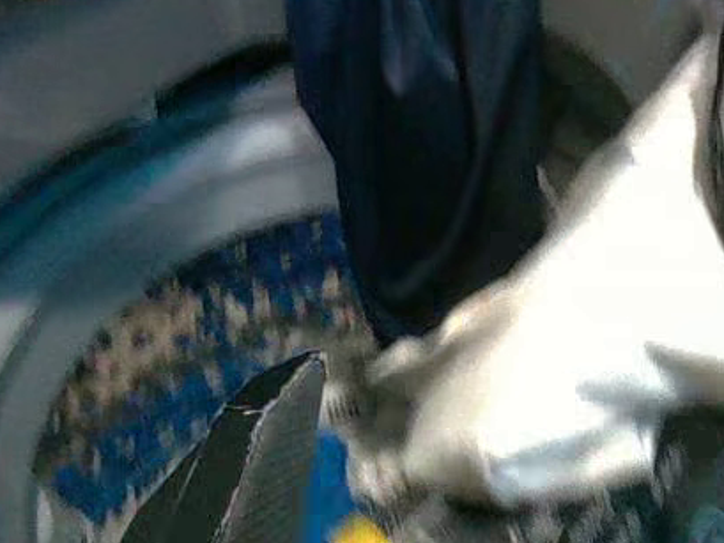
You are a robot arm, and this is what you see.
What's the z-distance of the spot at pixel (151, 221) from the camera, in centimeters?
44.7
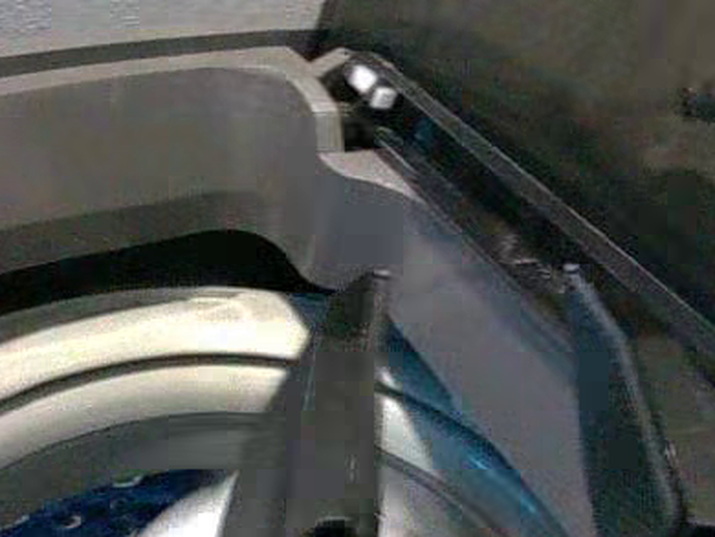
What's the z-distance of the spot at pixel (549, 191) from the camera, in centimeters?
25.9
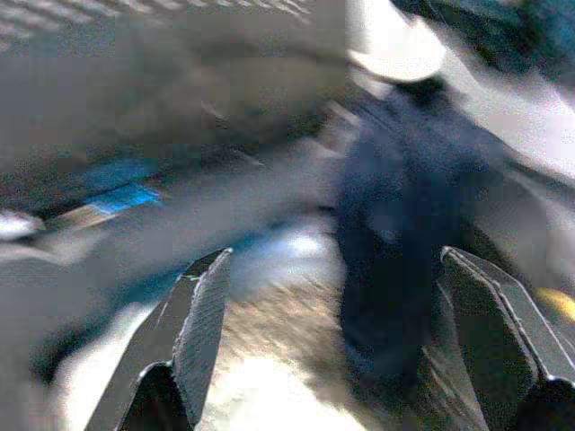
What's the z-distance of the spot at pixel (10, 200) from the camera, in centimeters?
27.1
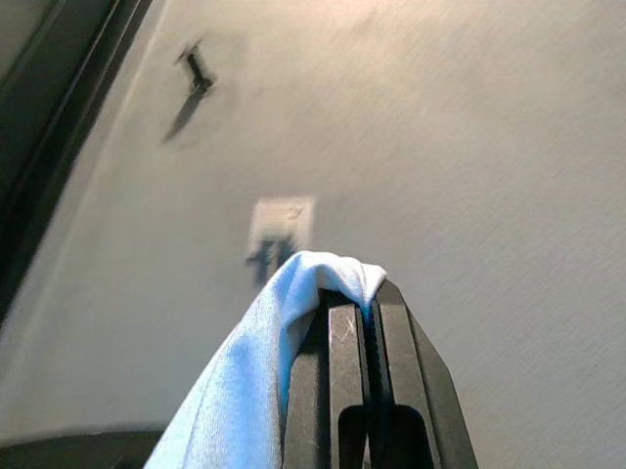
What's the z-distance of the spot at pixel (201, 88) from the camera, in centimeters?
62.0
